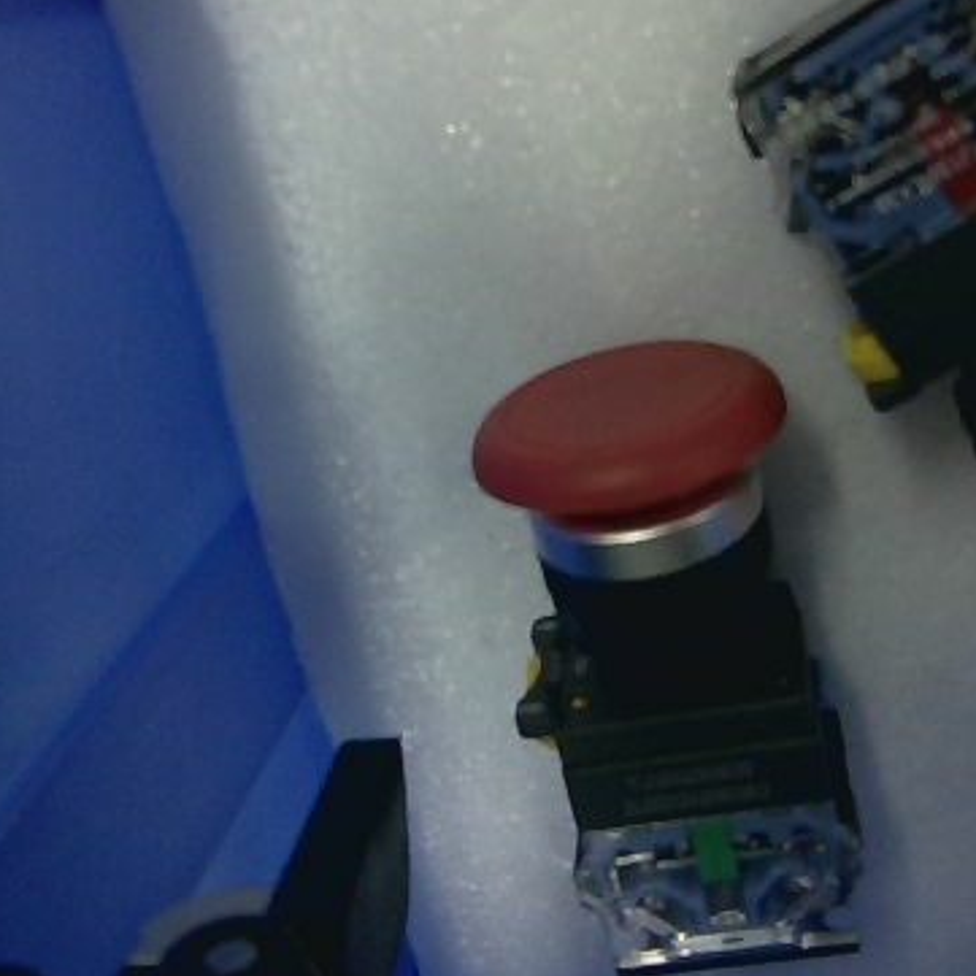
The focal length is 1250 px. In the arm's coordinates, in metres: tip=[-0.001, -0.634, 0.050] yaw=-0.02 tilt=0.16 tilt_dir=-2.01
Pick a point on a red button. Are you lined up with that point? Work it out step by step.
Red button: pixel (636, 431)
Spot straight below the gripper: (696, 729)
Offset right in the image ≈ -0.008 m
Offset up in the image ≈ 0.043 m
Image right, in the arm's axes = (cos(yaw), sin(yaw)) = (cos(-0.02), sin(-0.02)) = (1.000, -0.020)
Image up, in the arm's axes = (-sin(yaw), cos(yaw)) = (0.020, 1.000)
Move = offset right × image right + offset up × image up = -0.008 × (1.000, -0.020) + 0.043 × (0.020, 1.000) = (-0.007, 0.043) m
Goal = tip + move = (-0.001, -0.634) + (-0.007, 0.043) = (-0.008, -0.591) m
Length of the move = √((-0.007)² + 0.043²) = 0.044 m
Lined up (within 0.02 m)? 0.044 ≥ 0.02, so no
